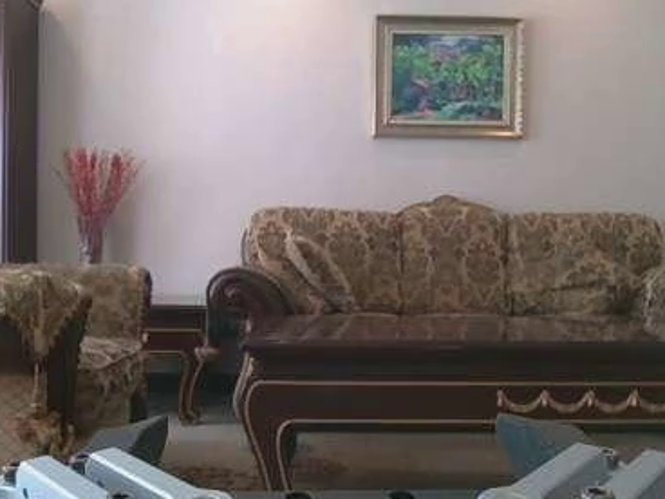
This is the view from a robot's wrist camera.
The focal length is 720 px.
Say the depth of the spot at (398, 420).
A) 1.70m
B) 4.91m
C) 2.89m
A
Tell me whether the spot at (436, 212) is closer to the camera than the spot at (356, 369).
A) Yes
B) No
B
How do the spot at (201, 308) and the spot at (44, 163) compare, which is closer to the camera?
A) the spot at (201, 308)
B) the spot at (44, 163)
A
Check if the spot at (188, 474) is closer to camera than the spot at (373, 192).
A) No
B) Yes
B
